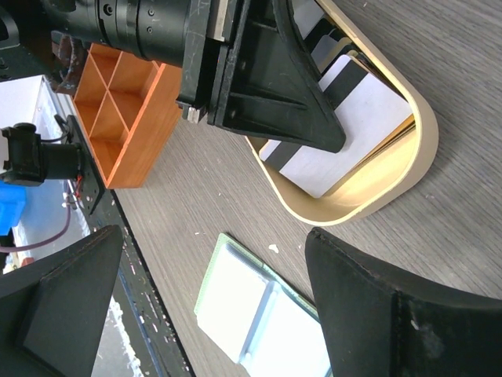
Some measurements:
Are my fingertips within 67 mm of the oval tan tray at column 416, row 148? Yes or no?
no
